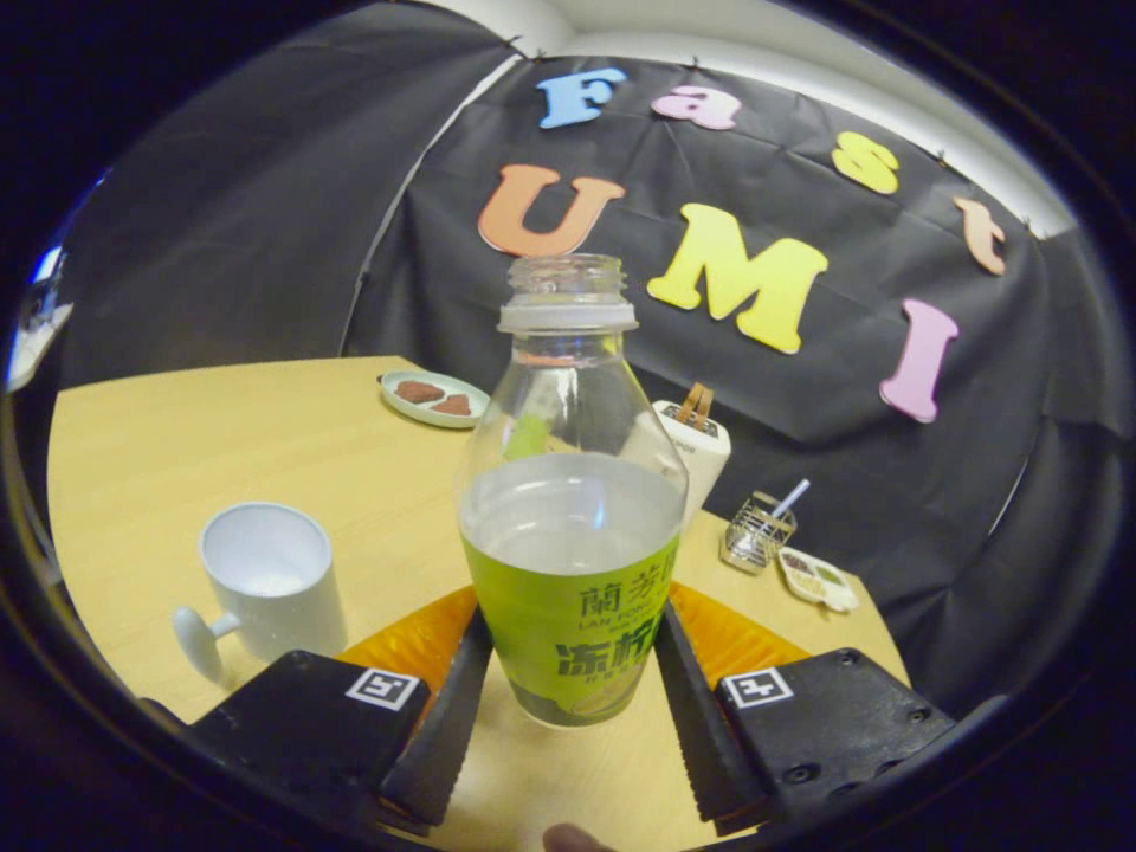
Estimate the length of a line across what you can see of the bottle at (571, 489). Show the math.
True size ≈ 5.5 cm
Edge pixels: (460, 469), (682, 509)
Apparent size = sqrt((682 - 460)^2 + (509 - 469)^2) = 226 px
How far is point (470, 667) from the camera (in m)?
0.08
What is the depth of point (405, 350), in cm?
87.6
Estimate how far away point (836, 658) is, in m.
0.06
